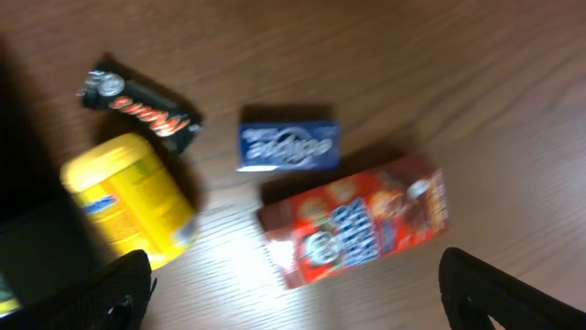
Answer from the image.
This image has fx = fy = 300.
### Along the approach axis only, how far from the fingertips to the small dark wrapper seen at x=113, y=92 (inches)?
5.6 inches ahead.

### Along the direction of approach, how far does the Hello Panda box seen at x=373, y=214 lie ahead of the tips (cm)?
Around 12.0 centimeters forward.

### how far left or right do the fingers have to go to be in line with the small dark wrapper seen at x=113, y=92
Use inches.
About 5.1 inches to the left, I think.

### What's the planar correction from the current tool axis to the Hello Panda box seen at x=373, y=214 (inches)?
You'd move 2.5 inches to the right and 2.3 inches down.

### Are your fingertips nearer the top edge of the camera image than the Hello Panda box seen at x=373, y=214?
No.

